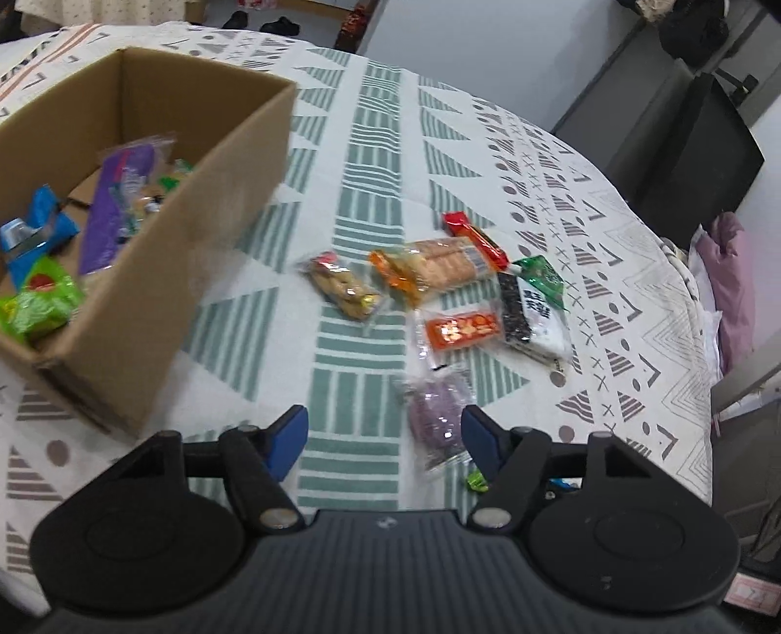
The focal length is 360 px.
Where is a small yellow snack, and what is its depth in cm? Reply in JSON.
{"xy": [342, 286], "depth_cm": 22.2}
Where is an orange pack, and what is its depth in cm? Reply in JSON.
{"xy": [462, 329], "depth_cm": 23.0}
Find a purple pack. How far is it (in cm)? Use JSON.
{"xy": [437, 420], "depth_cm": 19.4}
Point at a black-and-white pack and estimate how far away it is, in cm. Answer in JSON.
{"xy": [535, 312], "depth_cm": 24.8}
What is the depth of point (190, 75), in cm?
17.1
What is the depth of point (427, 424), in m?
0.195
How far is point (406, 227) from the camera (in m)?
0.294
